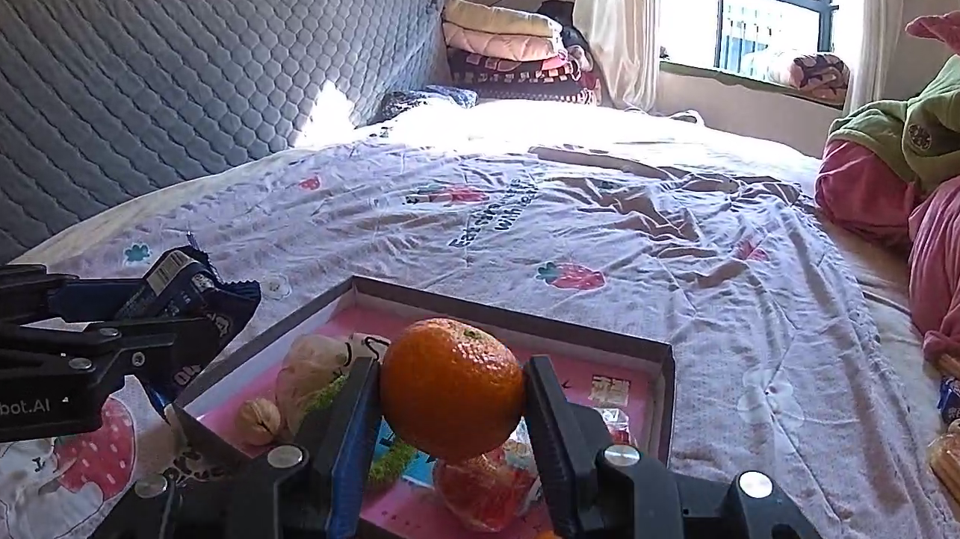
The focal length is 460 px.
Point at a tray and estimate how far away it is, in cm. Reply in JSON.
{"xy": [407, 525], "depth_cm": 22.1}
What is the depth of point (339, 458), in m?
0.074
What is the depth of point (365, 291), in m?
0.446
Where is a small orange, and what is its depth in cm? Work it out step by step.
Position in the image: (453, 387)
Edges: (385, 357), (517, 423)
Span in pixels = sqrt((517 - 385)^2 + (423 - 357)^2) = 148 px
Actual span ≈ 3.6 cm
Distance = focal length * actual span / span in pixels = 460 * 3.6 / 148 = 11.2 cm
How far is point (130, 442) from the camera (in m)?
0.242
